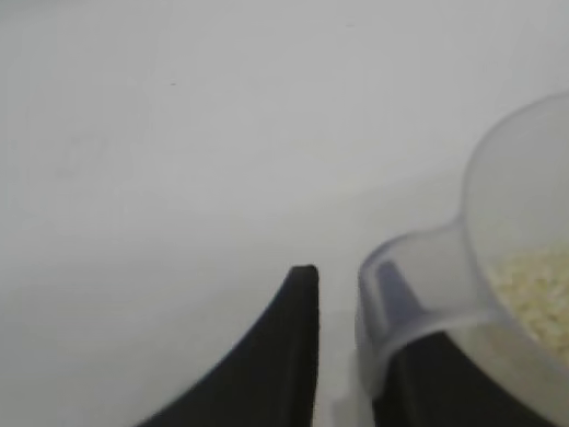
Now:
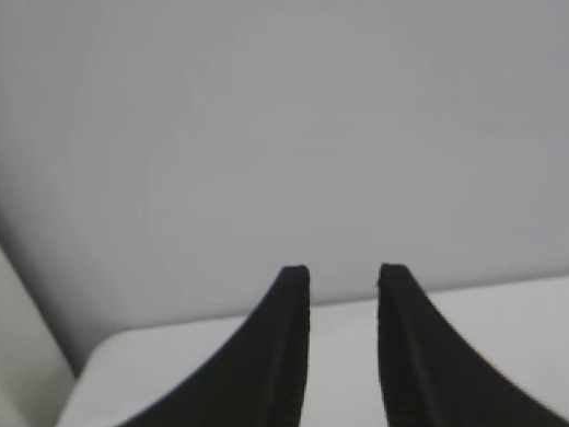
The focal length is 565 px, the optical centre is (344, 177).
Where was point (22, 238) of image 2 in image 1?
out of view
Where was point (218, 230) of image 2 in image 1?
out of view
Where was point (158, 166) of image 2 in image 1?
out of view
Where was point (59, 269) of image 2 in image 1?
out of view
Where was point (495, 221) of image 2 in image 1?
out of view
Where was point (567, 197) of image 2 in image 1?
out of view
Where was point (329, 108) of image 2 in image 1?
out of view
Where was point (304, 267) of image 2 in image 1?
on the gripper
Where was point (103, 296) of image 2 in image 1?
out of view
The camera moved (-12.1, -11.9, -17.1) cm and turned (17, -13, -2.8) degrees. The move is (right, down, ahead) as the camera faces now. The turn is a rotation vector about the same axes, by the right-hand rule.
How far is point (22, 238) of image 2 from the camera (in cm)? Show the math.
Match in image 1: out of view, so can't triangulate
Estimated depth ≈ 49.7 cm
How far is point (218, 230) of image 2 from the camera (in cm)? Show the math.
Match in image 1: out of view, so can't triangulate
Estimated depth ≈ 50.5 cm
